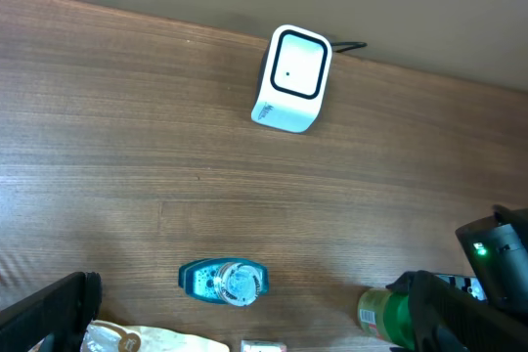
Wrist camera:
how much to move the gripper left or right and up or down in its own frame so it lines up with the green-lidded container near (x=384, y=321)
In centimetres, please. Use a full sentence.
The in-plane displacement from the gripper axis to the green-lidded container near (x=384, y=321) amounts to 15.2 cm to the right and 23.3 cm down.

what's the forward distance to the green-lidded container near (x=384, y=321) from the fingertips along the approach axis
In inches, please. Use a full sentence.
Only counting the approach direction, the green-lidded container near (x=384, y=321) is forward of the fingertip plane by 7.0 in.

